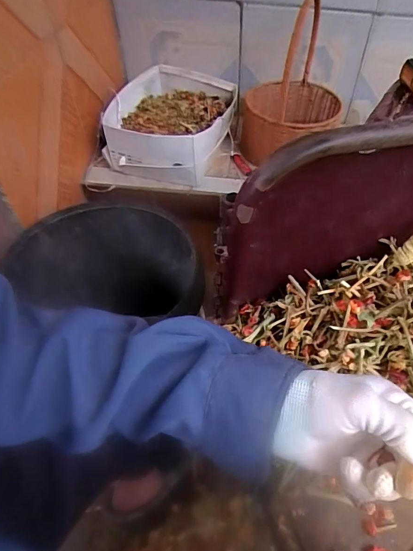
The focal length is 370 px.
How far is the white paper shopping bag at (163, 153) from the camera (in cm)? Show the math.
Opposite edges: (84, 177), (244, 178)
True size ≈ 37.4 cm
Size in pixels = √((244 − 84)² + (178 − 177)²) = 160 px
Depth = focal length × true size / size in pixels = 370 × 37.4 / 160 = 86.5 cm
